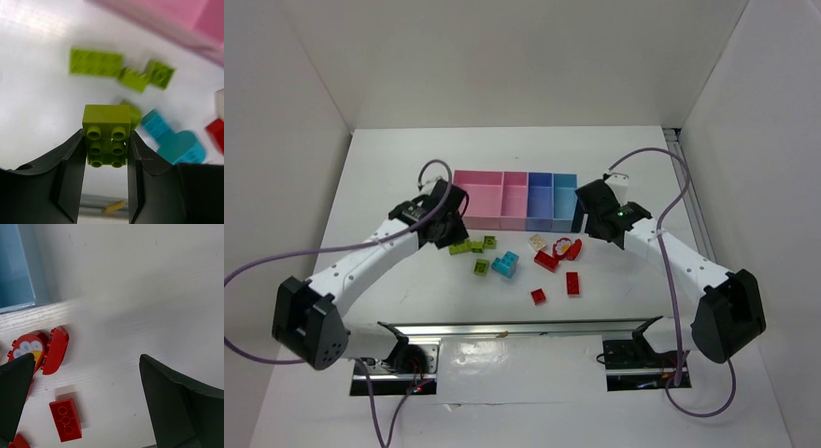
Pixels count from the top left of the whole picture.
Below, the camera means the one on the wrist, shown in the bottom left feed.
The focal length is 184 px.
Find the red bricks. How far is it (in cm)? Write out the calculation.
Location: (65, 420)
Edges: (55, 423), (78, 416)
Size in pixels = √((78 − 55)² + (423 − 416)²) = 24 px
True size ≈ 3.5 cm
Distance from the camera = focal length × true size / size in pixels = 184 × 3.5 / 24 = 26.8 cm
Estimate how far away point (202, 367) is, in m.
0.268
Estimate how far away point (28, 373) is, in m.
0.139
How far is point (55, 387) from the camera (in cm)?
27.3
